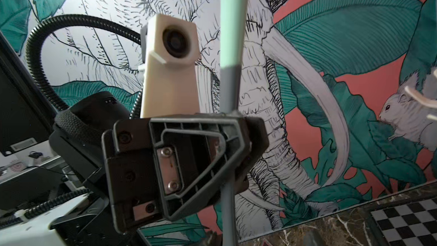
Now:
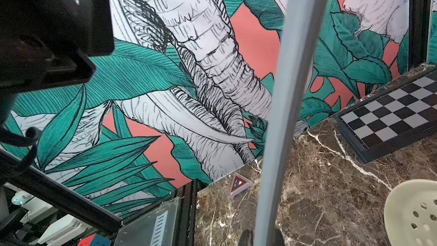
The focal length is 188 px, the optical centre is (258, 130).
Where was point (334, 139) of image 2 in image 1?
[362, 232]
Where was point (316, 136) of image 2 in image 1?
[345, 223]
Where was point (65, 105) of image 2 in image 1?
hidden
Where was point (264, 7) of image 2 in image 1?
[312, 111]
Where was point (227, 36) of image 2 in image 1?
[280, 126]
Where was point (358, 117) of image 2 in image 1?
[387, 217]
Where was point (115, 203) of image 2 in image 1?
[156, 237]
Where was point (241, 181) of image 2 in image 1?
out of view
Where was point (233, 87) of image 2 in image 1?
[276, 163]
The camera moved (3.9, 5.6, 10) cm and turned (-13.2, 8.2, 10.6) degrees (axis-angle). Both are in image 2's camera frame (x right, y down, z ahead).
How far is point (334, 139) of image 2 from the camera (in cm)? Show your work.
Same point in image 1: (362, 232)
Lens distortion: small, but non-square pixels can throw off triangulation
Estimated depth ≈ 44.9 cm
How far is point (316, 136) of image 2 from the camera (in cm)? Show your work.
Same point in image 1: (345, 223)
Lens distortion: small, but non-square pixels can throw off triangulation
Estimated depth ≈ 48.3 cm
